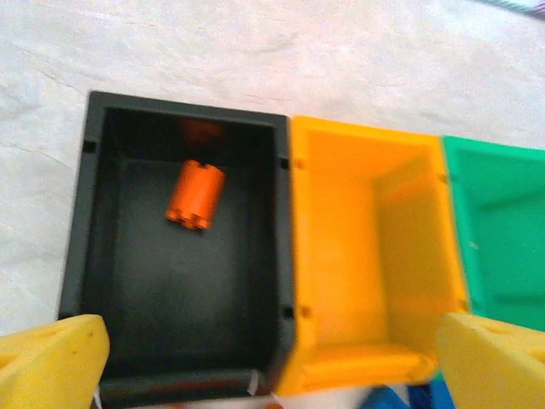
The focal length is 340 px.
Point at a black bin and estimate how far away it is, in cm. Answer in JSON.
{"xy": [94, 256], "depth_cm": 18.3}
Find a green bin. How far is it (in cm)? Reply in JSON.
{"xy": [502, 230], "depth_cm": 31.5}
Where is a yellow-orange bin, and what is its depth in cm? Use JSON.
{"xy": [366, 256], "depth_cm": 29.3}
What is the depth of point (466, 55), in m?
0.402
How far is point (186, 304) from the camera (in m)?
0.245
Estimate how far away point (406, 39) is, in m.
0.380
